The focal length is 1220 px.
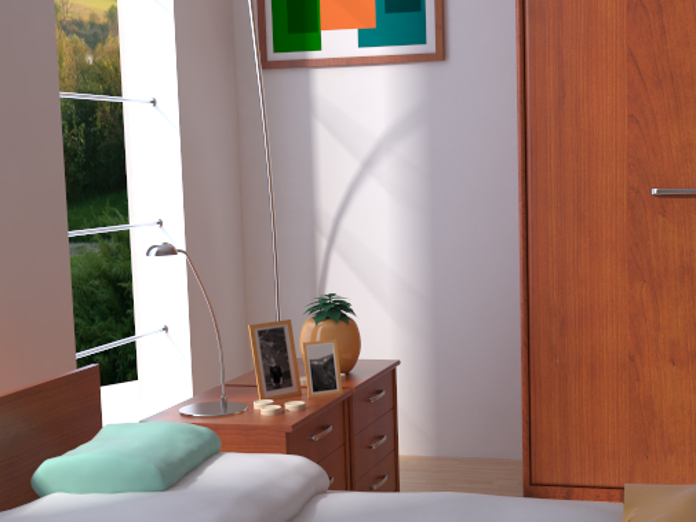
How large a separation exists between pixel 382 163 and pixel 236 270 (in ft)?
2.06

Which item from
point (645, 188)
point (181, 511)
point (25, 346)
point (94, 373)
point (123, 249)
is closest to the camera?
point (181, 511)

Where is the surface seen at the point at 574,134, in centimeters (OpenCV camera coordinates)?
(64, -36, 346)

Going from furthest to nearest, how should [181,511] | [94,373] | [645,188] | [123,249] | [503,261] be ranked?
1. [123,249]
2. [503,261]
3. [645,188]
4. [94,373]
5. [181,511]

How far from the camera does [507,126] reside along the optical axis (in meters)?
3.98

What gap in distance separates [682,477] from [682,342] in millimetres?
394

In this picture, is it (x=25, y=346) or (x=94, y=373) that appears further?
(x=25, y=346)

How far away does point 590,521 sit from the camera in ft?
7.54

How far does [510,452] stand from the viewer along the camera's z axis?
407cm

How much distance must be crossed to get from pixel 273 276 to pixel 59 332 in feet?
4.00

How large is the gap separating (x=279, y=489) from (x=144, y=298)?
1.64 meters

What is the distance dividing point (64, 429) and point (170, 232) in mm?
1263

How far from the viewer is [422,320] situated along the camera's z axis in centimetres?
413

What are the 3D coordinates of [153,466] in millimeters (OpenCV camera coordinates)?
(-368, 390, 2330)

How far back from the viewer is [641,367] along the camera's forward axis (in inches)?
136

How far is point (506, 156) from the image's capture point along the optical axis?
3.99 metres

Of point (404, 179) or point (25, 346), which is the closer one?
point (25, 346)

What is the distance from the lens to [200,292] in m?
3.97

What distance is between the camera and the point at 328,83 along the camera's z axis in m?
4.16

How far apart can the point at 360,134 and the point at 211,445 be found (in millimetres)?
1798

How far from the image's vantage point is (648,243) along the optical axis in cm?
342

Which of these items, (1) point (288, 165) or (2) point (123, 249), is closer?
(1) point (288, 165)

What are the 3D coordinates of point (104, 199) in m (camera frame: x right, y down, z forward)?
(-1.16, -0.29, 5.92)
